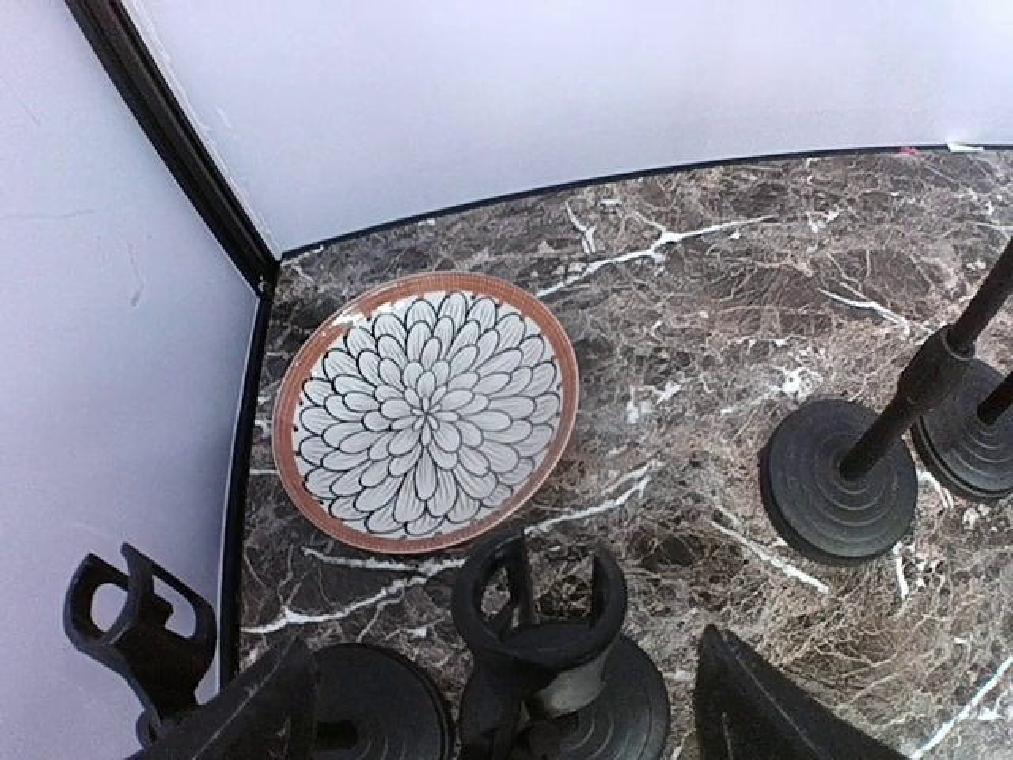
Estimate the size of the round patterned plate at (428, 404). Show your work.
Real size ≈ 20.3 cm
Edge pixels: (296, 504), (555, 319)
Size in pixels = √((555 - 296)² + (504 - 319)²) = 318 px
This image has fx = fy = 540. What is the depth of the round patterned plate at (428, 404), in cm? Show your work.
Distance = focal length × real size / size in pixels = 540 × 20.3 / 318 = 34.5 cm
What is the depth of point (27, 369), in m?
0.233
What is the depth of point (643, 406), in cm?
34.7
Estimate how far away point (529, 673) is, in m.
0.110
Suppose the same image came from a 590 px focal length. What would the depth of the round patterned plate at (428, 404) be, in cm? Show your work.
Distance = focal length × real size / size in pixels = 590 × 20.3 / 318 = 37.7 cm
